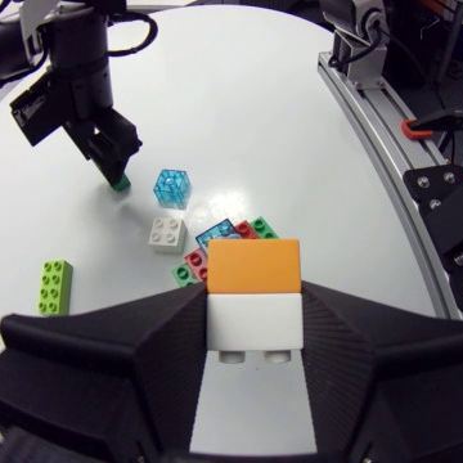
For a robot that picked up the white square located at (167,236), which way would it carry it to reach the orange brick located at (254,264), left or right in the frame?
right

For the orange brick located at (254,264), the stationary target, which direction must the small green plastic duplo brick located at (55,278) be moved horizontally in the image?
right

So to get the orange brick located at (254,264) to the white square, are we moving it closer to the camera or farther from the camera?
farther

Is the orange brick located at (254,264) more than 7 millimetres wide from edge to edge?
yes

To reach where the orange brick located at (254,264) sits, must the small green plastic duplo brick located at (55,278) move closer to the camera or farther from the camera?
closer

